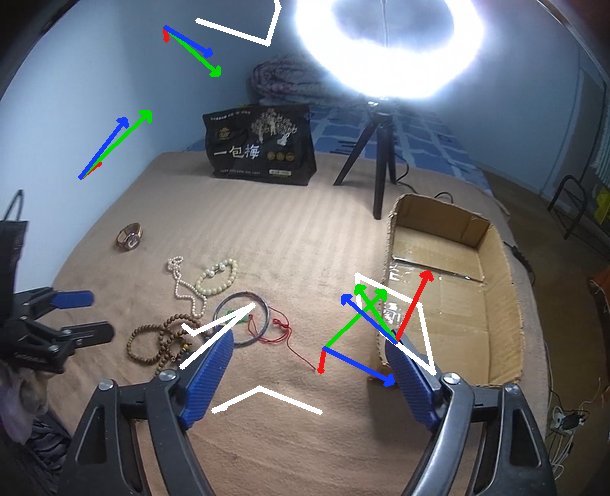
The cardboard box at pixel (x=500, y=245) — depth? 25.4 centimeters.
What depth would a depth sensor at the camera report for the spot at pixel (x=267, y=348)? 24.5 centimeters.
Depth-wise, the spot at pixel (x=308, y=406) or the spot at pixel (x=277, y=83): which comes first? The spot at pixel (x=308, y=406).
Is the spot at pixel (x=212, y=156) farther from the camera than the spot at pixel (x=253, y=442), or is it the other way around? The spot at pixel (x=212, y=156).
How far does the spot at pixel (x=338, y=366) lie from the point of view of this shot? 23.1 centimeters.
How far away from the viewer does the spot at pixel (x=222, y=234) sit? 36.4 centimeters.
